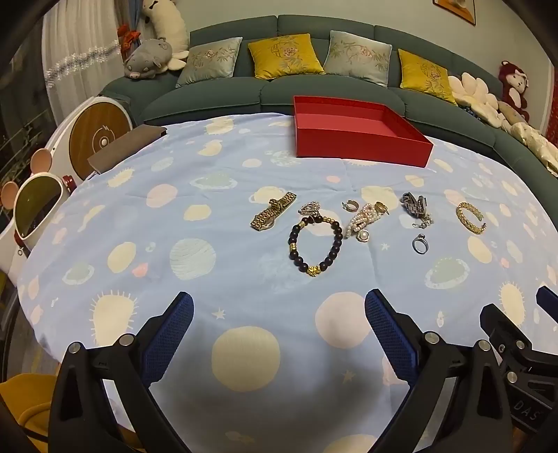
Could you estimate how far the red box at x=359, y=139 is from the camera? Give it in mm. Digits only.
293
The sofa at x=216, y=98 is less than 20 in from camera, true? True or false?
False.
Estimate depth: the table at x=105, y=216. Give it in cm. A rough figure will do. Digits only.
25
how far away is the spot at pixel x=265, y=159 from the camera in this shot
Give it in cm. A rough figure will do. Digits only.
33
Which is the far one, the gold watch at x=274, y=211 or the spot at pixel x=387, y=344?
gold watch at x=274, y=211
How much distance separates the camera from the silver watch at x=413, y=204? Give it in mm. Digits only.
229
